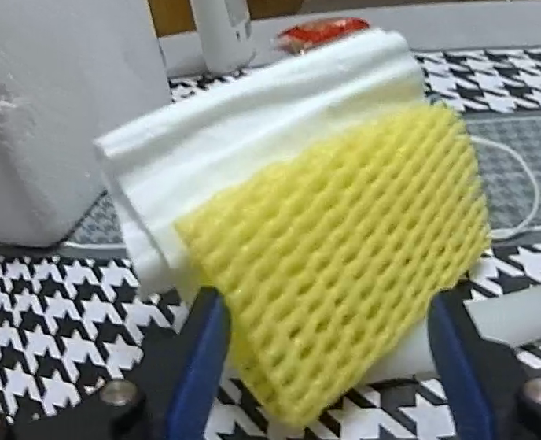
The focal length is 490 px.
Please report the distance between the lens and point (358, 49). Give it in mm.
I'd say 165 millimeters.
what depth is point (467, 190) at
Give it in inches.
It's roughly 6.5 inches from the lens.
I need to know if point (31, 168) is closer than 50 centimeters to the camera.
Yes
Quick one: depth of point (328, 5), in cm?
Roughly 333.2 centimeters from the viewpoint.
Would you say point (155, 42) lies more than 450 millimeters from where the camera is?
No
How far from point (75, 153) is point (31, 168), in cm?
About 3.8 centimeters apart.
